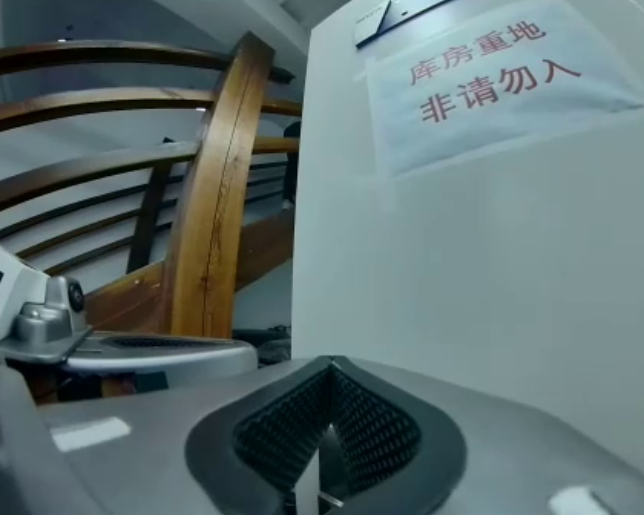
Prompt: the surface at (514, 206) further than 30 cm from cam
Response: no

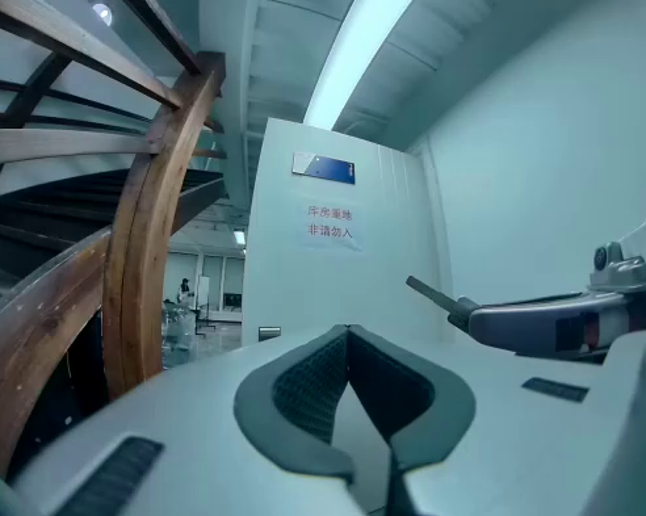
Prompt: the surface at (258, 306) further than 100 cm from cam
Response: no

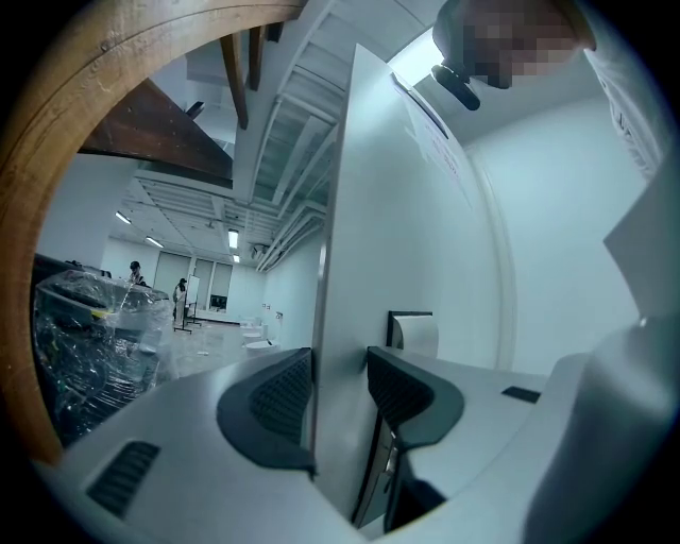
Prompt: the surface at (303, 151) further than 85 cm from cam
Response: yes

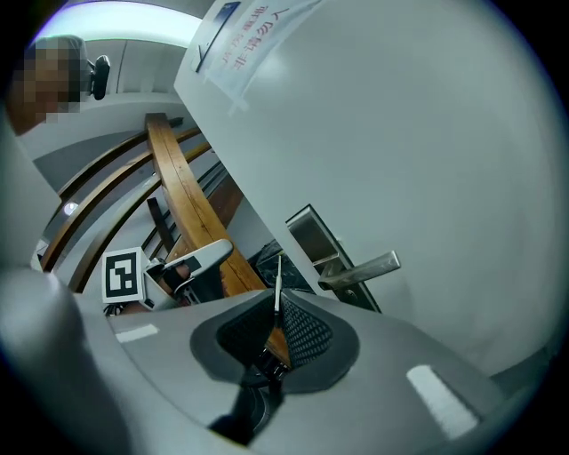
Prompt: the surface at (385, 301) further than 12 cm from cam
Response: yes

